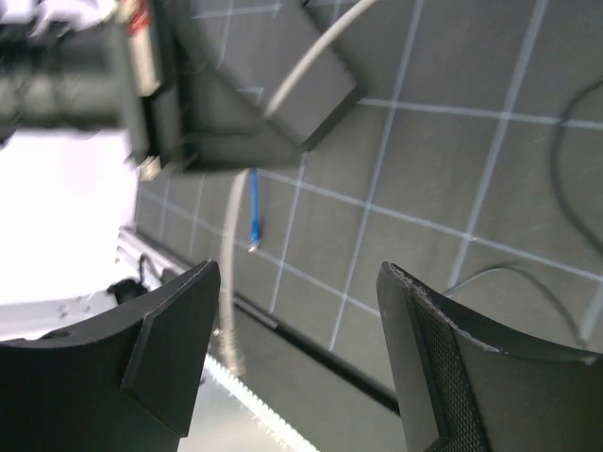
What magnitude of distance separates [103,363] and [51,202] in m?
0.781

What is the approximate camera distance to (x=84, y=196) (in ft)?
2.429

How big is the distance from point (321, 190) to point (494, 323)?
0.367 m

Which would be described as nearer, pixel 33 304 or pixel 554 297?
pixel 554 297

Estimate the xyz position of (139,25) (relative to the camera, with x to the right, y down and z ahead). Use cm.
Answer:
(-8.0, -10.0, 18.1)

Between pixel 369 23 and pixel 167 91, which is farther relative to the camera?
pixel 369 23

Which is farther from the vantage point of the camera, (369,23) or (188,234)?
(188,234)

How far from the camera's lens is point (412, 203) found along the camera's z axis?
37.1cm

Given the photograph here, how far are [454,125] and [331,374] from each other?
1.007 feet

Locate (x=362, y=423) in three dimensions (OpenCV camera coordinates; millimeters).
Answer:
(69, 221, 412)

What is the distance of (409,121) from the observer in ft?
1.218

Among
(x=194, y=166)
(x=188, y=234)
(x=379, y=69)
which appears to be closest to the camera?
(x=194, y=166)

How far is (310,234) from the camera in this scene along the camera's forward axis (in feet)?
1.508

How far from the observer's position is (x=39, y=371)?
0.163 feet

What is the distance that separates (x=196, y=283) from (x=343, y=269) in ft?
1.055

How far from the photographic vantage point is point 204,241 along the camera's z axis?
0.609 meters

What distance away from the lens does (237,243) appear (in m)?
0.553

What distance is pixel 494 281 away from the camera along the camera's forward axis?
1.057 ft

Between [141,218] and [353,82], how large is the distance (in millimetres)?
545

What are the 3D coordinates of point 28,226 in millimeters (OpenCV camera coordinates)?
(-514, 2, 691)

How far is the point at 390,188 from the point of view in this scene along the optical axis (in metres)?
0.387

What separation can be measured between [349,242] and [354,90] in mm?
165

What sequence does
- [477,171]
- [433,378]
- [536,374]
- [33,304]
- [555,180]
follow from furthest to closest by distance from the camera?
[33,304] > [477,171] > [555,180] > [433,378] > [536,374]
